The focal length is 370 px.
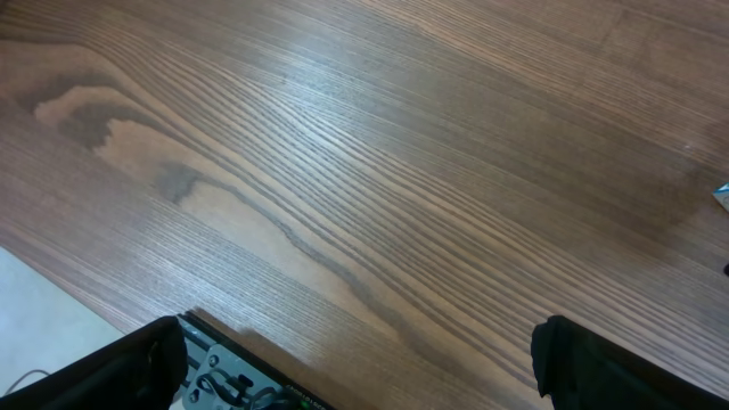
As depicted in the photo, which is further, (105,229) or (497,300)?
(105,229)

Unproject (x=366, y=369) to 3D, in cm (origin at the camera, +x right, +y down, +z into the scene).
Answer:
(0.0, 14.8, 33.5)

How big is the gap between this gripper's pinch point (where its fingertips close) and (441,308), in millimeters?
253

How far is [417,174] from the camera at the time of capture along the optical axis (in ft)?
1.139

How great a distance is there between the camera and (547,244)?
0.326m

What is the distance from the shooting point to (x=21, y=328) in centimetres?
38.6

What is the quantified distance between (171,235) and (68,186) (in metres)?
0.137

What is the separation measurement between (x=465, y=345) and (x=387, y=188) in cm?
15.7

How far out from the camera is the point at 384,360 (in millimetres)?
334

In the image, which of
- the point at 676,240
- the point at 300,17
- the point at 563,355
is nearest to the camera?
the point at 563,355

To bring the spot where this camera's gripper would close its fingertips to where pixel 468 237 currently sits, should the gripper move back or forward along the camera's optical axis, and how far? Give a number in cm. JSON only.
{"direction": "forward", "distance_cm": 24.0}

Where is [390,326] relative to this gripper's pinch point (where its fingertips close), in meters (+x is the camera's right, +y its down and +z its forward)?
(0.023, 0.076, 0.241)

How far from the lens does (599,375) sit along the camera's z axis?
0.244 ft

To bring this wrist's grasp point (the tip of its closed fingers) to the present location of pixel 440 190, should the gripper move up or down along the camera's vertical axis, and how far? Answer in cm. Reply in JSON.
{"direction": "up", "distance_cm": 4.8}

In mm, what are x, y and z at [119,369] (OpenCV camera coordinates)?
(-48, 32, 71)

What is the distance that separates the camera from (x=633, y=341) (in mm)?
308

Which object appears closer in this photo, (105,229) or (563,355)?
(563,355)

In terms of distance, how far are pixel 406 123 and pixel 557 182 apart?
0.147m

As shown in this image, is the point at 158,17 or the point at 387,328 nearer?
the point at 387,328

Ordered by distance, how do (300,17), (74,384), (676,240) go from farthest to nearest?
(300,17) > (676,240) > (74,384)

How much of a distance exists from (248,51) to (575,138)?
33.2cm

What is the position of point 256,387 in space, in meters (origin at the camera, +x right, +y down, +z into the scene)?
(-0.099, 0.165, 0.333)

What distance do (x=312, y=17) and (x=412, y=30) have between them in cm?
10.4

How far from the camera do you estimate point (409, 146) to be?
1.152 ft

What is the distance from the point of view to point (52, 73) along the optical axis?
415 millimetres

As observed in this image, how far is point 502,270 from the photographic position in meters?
0.328

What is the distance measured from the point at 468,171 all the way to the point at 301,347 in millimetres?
226
